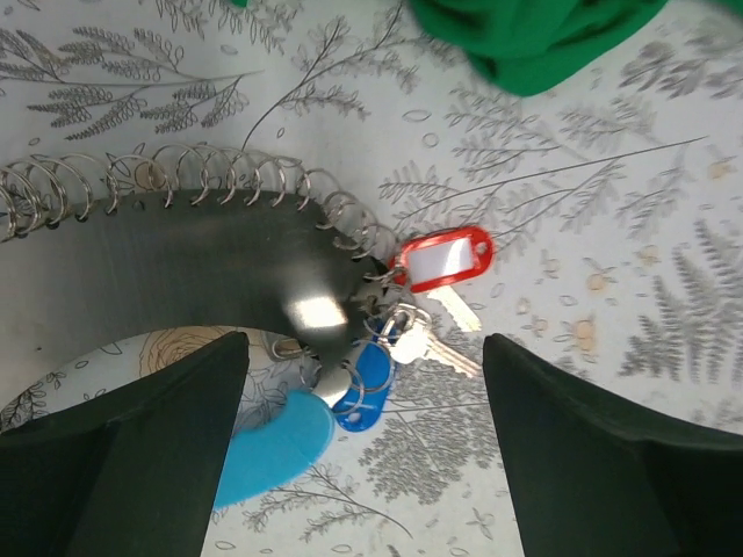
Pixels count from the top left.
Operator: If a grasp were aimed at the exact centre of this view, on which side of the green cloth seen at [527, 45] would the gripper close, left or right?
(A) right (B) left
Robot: (B) left
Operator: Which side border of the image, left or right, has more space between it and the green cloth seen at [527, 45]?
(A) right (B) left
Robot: (B) left
